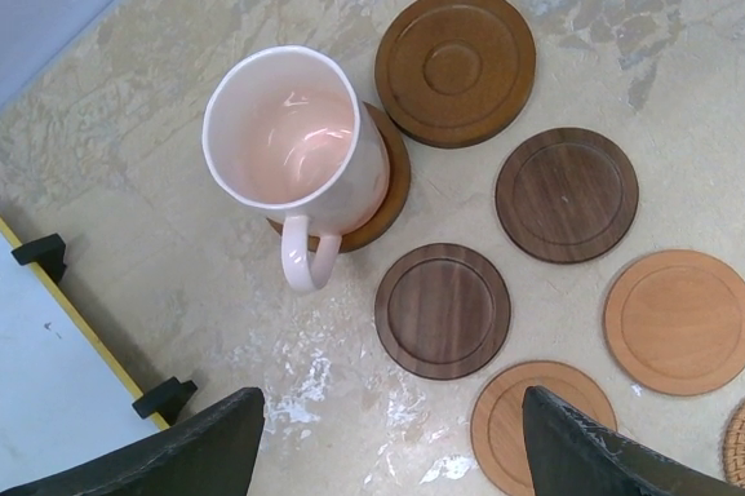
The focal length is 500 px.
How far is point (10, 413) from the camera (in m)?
0.319
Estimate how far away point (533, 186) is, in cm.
32.7
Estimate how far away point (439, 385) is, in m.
0.332
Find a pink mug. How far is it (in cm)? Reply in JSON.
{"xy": [287, 127], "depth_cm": 32.0}
